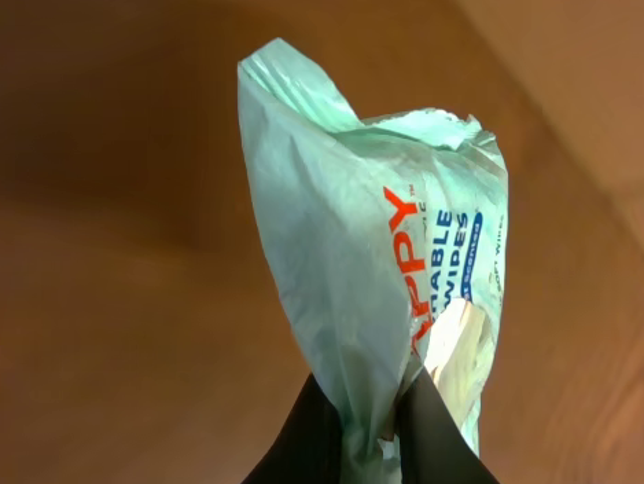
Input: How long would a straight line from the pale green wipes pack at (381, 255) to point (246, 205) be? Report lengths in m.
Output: 0.167 m
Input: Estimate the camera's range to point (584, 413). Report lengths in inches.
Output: 11.6 in
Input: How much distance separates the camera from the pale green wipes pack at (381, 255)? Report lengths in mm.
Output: 79 mm
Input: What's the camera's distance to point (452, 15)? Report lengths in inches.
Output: 12.7 in
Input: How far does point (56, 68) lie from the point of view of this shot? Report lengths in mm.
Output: 216 mm
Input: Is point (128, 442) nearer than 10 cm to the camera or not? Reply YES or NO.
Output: NO
